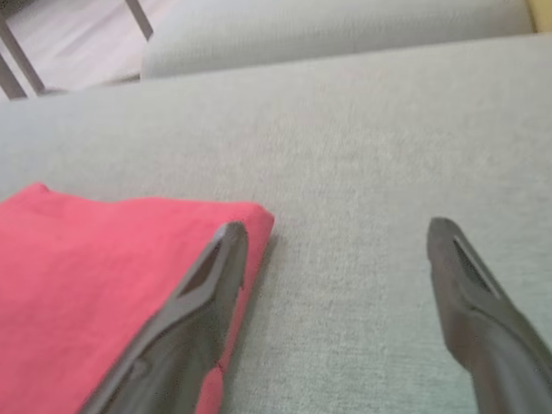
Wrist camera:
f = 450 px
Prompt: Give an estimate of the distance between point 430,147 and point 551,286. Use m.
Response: 0.112 m

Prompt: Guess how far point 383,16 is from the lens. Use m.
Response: 0.553 m

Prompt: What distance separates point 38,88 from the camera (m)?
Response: 1.511 m

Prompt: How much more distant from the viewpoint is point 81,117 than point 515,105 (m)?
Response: 0.166 m

